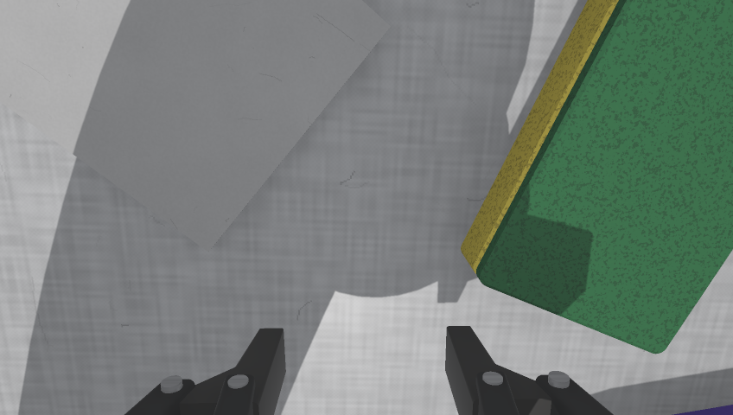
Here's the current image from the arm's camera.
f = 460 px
The distance from the sponge at <620, 174> to the point at <284, 33> is 3.9 inches.
Comparing the point at <360, 308> and the sponge at <620, 174>, the more distant object is the point at <360, 308>.
The camera is separated from the point at <73, 155> by 5.6 inches.
In this image, the depth of the point at <246, 83> is roughly 5.3 inches.
The 3D distance between the point at <360, 308> and the point at <314, 230> comes to 1.3 inches.
The point at <76, 247> sits 5.9 inches from the camera.
The point at <314, 230> appears at a camera distance of 6.0 inches.
